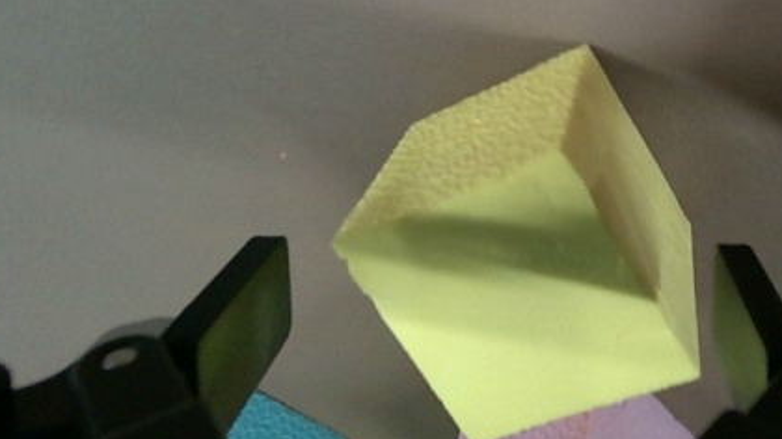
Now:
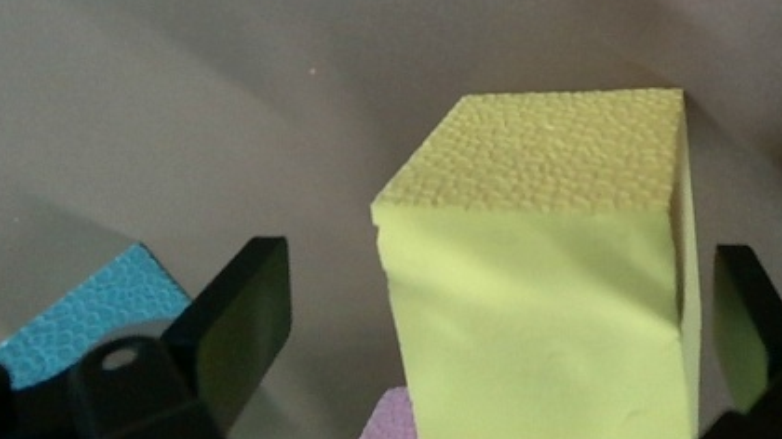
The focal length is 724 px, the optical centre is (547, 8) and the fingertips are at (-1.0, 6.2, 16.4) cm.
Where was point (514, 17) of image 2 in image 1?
[424, 40]
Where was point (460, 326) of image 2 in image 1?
[446, 317]
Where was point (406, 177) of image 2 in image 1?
[360, 209]
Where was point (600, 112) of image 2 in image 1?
[518, 91]
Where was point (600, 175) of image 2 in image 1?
[512, 143]
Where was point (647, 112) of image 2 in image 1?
[555, 75]
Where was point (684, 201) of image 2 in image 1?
[607, 138]
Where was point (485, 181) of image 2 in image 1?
[421, 186]
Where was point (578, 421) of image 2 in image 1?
[580, 360]
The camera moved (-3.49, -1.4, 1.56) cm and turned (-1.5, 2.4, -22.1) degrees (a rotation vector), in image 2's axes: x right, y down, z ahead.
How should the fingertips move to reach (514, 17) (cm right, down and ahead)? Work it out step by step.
Same point in image 1: (424, 40)
Lens distortion: small
Corrected for the turn = (424, 40) rotated by (1.5, -2.4, 22.1) degrees = (394, -33)
Parallax in x = 394 − 514 = -120 px
Pixels from centre = 394 − 547 = -153 px
Depth = (focal length × move right − pixels from centre × move ahead) / parallax = (724 × (-3.49) − (-153) × 1.56) / (-120) = (-2526.76 − (-238.68)) / (-120) = -2288.08 / (-120) = 19.1 cm
Right of the camera = (x − centre x) × depth / focal length = (514 − 547) × 19.1 / 724 = -0.9 cm
Down from the camera = (y − centre y) × depth / focal length = (17 − 8) × 19.1 / 724 = 0.2 cm
Offset = (right, down, depth) − fingertips = (-0.9, 0.2, 19.1) − (-1.0, 6.2, 16.4) = (0.1, -6.0, 2.7) cm
Would closing now pinch that exact spot? no
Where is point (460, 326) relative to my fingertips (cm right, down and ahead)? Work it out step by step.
Same point in image 1: (446, 317)
Lens distortion: small
Corrected for the turn = (446, 317) rotated by (1.5, -2.4, 22.1) degrees = (311, 232)
Parallax in x = 311 − 460 = -149 px
Pixels from centre = 311 − 547 = -236 px
Depth = (focal length × move right − pixels from centre × move ahead) / parallax = (724 × (-3.49) − (-236) × 1.56) / (-149) = (-2526.76 − (-368.16)) / (-149) = -2158.6 / (-149) = 14.5 cm
Right of the camera = (x − centre x) × depth / focal length = (460 − 547) × 14.5 / 724 = -1.7 cm
Down from the camera = (y − centre y) × depth / focal length = (326 − 8) × 14.5 / 724 = 6.4 cm
Offset = (right, down, depth) − fingertips = (-1.7, 6.4, 14.5) − (-1.0, 6.2, 16.4) = (-0.7, 0.2, -1.9) cm
Would closing now pinch that exact spot? yes
